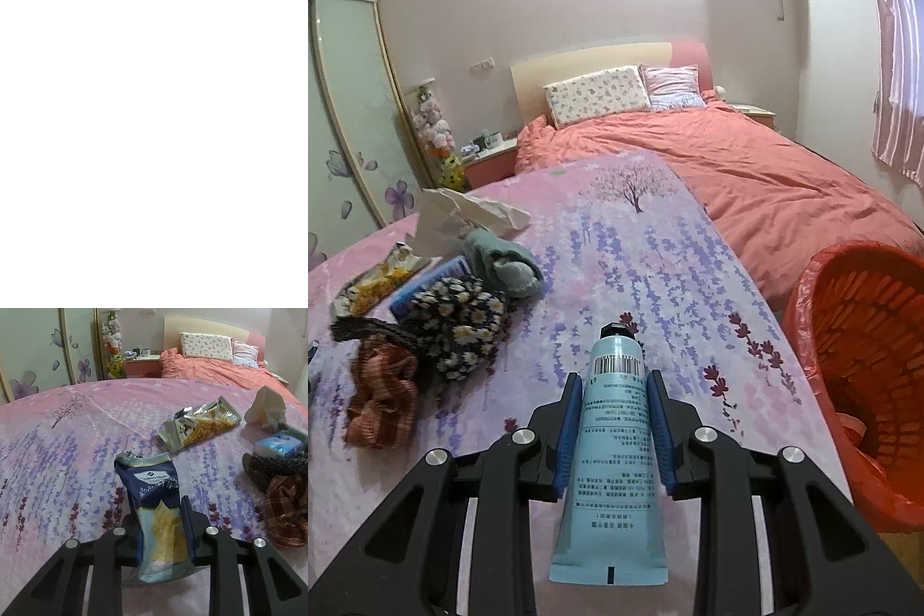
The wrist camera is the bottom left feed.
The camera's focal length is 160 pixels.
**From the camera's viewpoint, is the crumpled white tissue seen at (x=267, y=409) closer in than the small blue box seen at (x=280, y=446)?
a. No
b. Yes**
a

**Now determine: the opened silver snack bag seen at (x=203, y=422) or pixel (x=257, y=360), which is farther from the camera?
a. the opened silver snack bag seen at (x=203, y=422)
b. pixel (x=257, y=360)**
b

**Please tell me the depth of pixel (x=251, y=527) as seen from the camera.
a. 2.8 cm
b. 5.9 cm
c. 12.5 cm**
c

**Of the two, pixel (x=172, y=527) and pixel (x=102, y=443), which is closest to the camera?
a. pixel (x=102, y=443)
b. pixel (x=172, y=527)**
b

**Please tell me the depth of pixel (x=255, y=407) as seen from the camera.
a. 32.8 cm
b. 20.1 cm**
b

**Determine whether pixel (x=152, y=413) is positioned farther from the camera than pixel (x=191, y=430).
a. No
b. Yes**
b

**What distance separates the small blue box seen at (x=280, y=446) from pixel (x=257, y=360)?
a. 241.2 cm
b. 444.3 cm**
a

